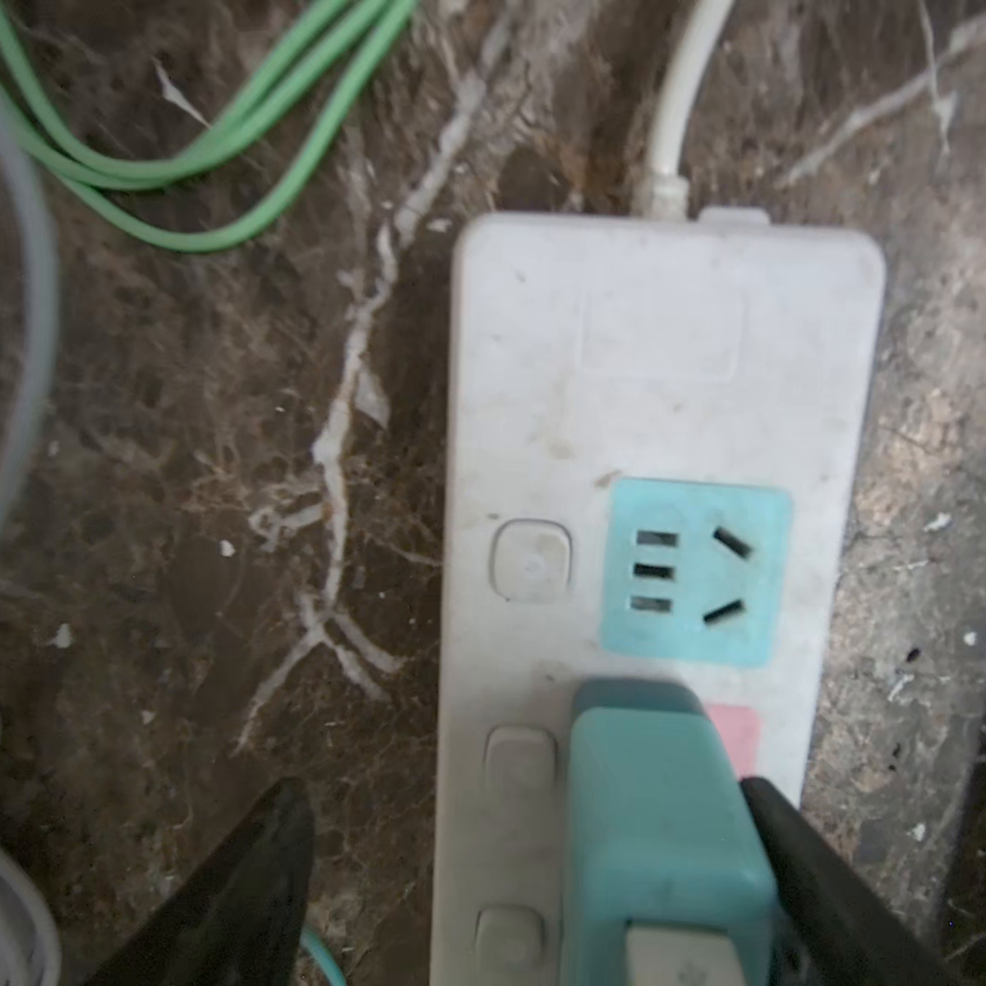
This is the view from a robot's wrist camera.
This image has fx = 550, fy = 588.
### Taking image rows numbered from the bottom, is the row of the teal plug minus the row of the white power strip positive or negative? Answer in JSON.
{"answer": "negative"}

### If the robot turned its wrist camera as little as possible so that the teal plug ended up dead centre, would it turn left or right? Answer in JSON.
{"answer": "right"}

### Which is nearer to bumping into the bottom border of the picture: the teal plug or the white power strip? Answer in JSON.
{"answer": "the teal plug"}

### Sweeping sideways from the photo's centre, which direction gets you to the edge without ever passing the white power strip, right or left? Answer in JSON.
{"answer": "left"}

